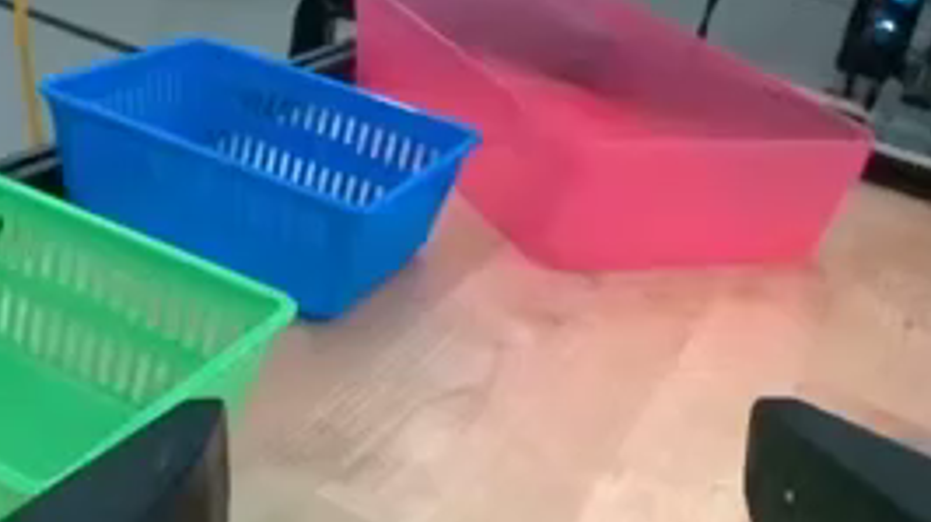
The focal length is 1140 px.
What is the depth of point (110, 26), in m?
3.230
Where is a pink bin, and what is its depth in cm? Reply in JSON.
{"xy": [663, 159], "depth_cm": 47.9}
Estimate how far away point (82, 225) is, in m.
0.347
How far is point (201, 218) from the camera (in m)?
0.428
